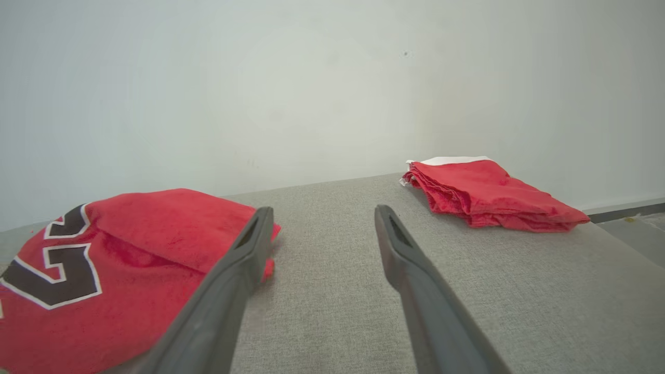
i need the depth for the folded garment at <483, 194>
1: 2.8 cm
2: 5.9 cm
3: 12.7 cm
4: 27.2 cm
4
Let me check the distance from the spot at <417, 71> to the folded garment at <483, 194>.
1: 72.2 cm
2: 40.1 cm
3: 130.2 cm
2
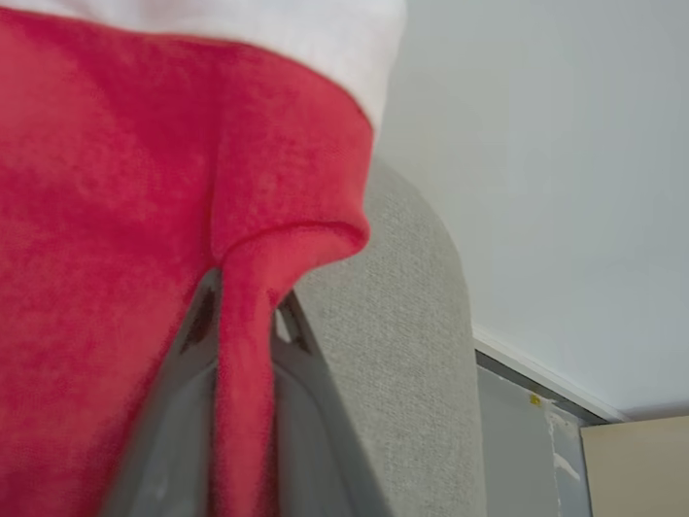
i need the depth for the spot at <528, 15>
1: 60.5 cm
2: 106.0 cm
3: 19.7 cm
4: 34.5 cm
4
Let me check the distance from the spot at <580, 49> to the spot at <488, 204>.
1: 11.1 cm
2: 22.4 cm
3: 15.8 cm
3
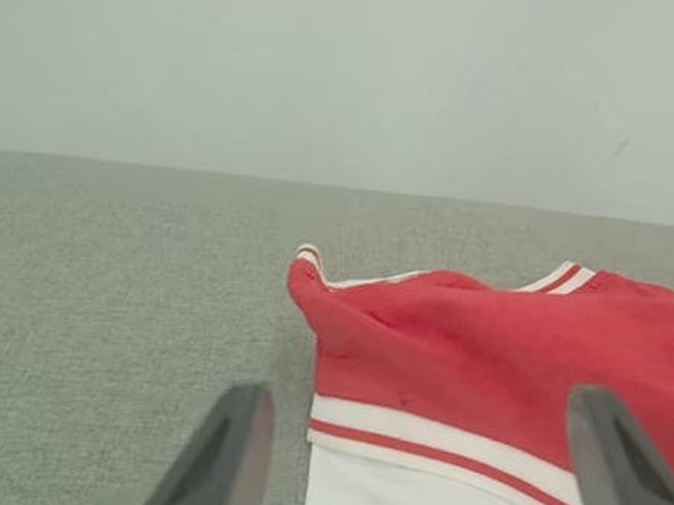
i need the depth for the spot at <515, 330>
1: 14.1 cm
2: 9.1 cm
3: 22.0 cm
3
Let me check the distance from the spot at <297, 321> to the spot at <515, 330>.
1: 18.6 cm
2: 51.8 cm
3: 11.2 cm
4: 31.1 cm
3
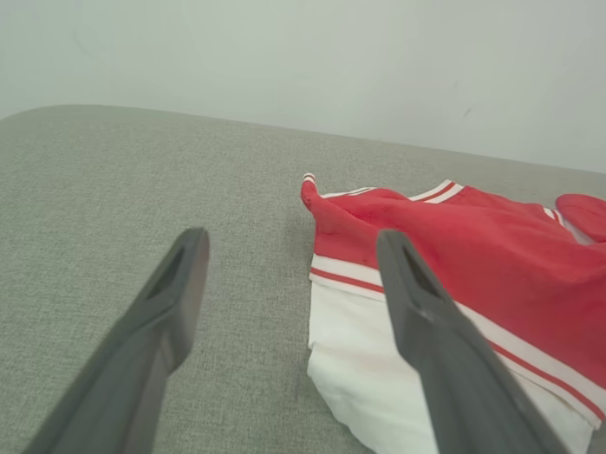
i need the depth for the white panel at <355, 367>
1: 20.2 cm
2: 14.4 cm
1
Let me check the distance from the spot at <103, 305> to the spot at <3, 450>.
1: 12.6 cm
2: 8.1 cm
3: 30.5 cm
4: 19.6 cm
2
